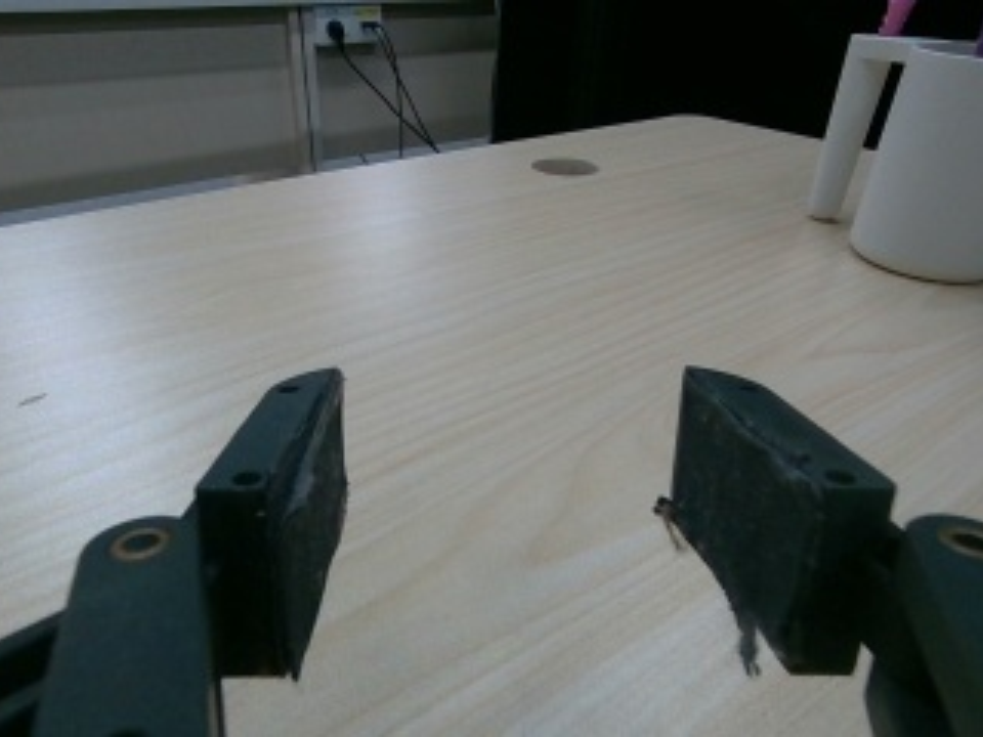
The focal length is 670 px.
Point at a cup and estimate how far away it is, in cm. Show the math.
Position in the image: (966, 152)
Edges: (924, 276), (979, 59)
Size in pixels = √((979 − 924)² + (276 − 59)²) = 224 px
True size ≈ 9.5 cm
Distance = focal length × true size ÷ size in pixels = 670 × 9.5 ÷ 224 = 28.4 cm
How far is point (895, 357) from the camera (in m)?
0.26
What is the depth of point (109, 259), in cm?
32.4
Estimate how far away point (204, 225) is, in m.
0.36
